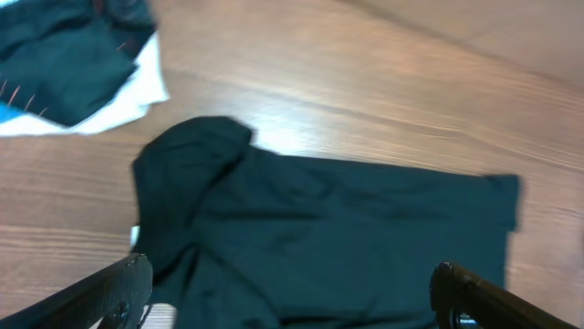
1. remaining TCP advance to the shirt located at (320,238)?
The shirt is 278 mm ahead.
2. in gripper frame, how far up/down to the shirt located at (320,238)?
Move the gripper 218 mm down.
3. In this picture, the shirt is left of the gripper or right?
Going by the photo, right.
